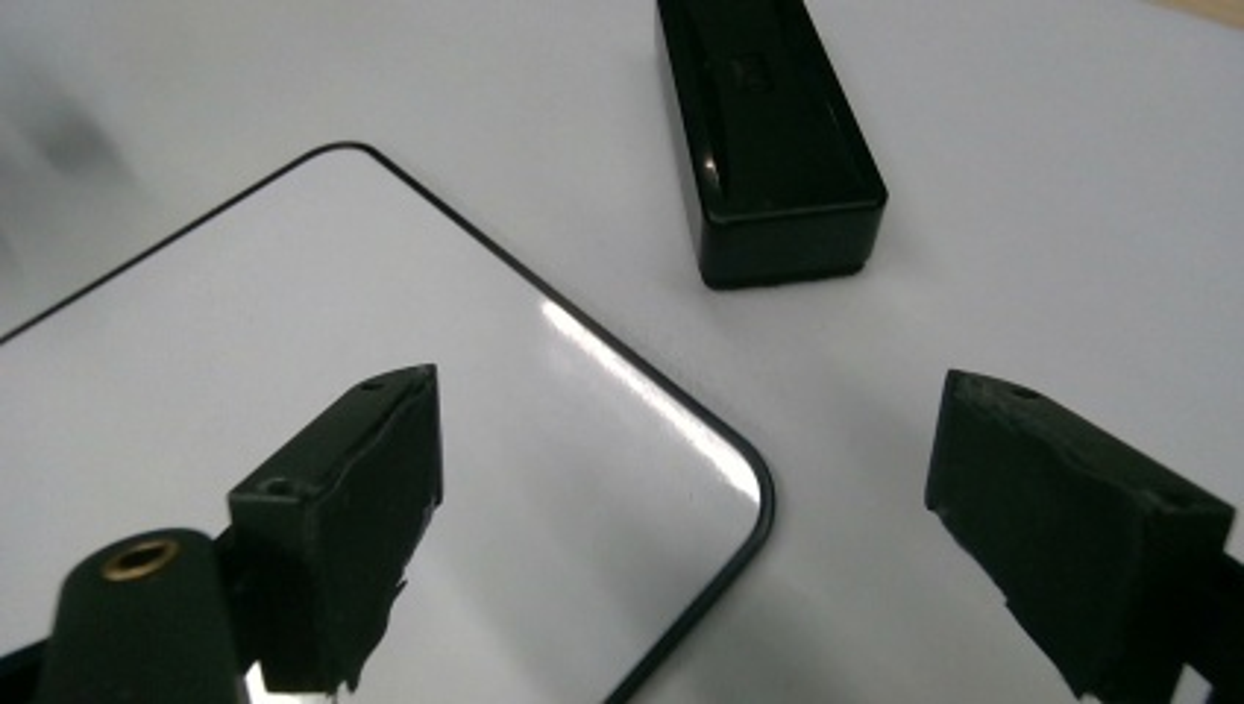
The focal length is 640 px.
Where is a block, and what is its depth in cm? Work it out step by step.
Location: (761, 133)
Endpoints: (688, 149), (855, 121)
Apparent span = sqrt((855 - 688)**2 + (149 - 121)**2) = 169 px
Real span ~ 4.9 cm
Distance = focal length * real span / apparent span = 640 * 4.9 / 169 = 18.6 cm
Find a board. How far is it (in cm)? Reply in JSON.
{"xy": [291, 338], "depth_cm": 18.7}
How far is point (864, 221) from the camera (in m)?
0.170
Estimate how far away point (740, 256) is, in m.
0.176
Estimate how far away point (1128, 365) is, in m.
0.164
